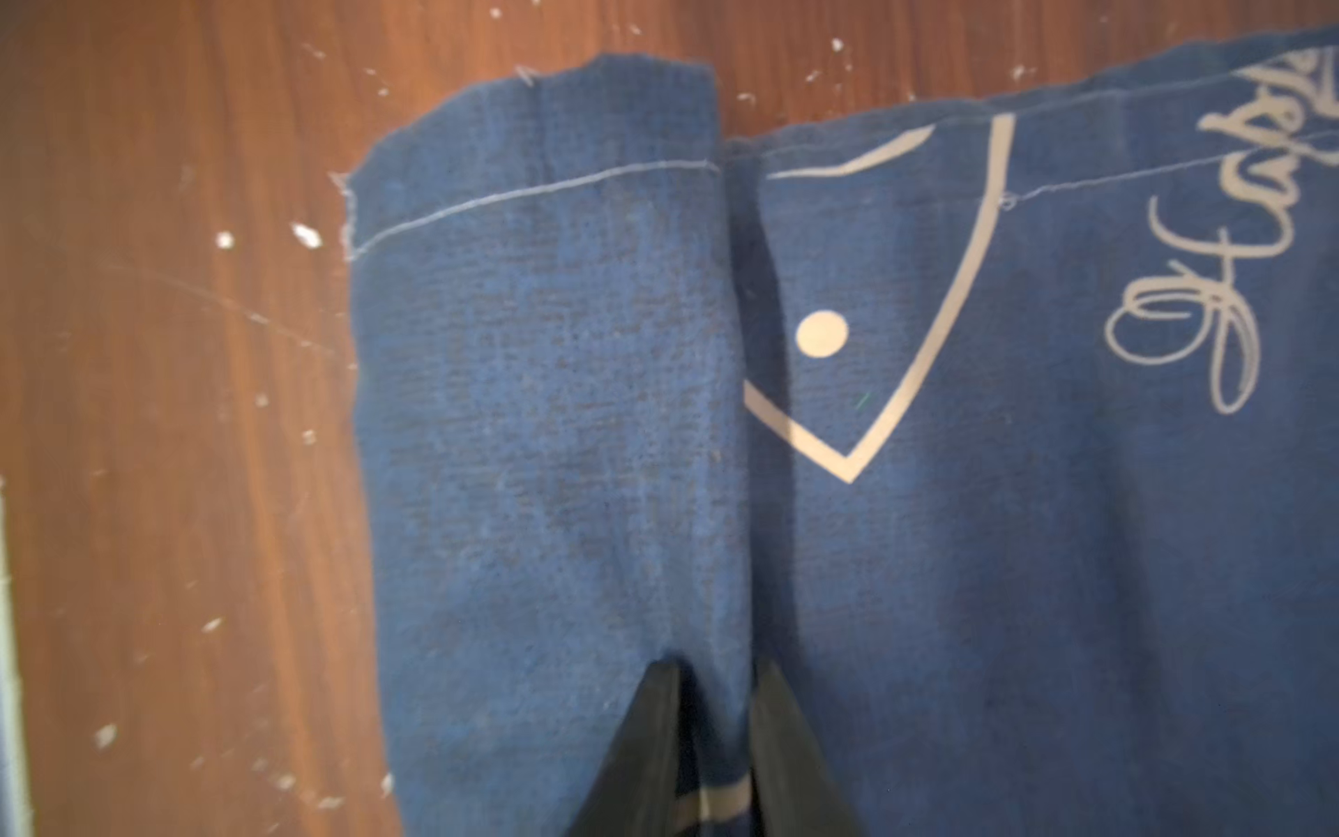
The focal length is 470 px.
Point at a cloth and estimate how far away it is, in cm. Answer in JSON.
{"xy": [881, 396], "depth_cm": 10.9}
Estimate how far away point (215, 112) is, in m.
0.128
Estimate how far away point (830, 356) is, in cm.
10.8
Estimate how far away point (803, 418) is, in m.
0.107
